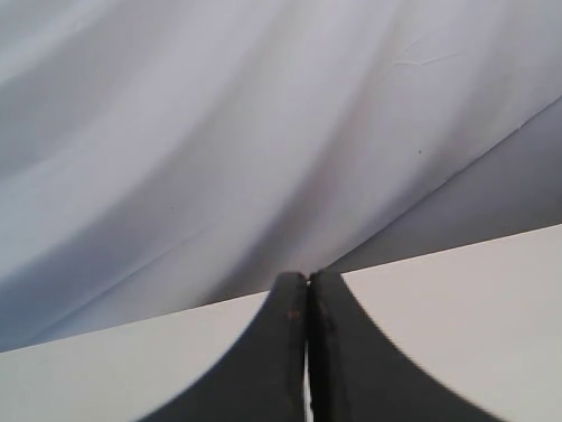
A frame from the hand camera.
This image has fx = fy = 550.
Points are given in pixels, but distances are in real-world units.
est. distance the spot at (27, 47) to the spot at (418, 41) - 44.4 centimetres
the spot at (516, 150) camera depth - 69.2 centimetres
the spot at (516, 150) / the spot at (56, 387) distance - 57.8 centimetres
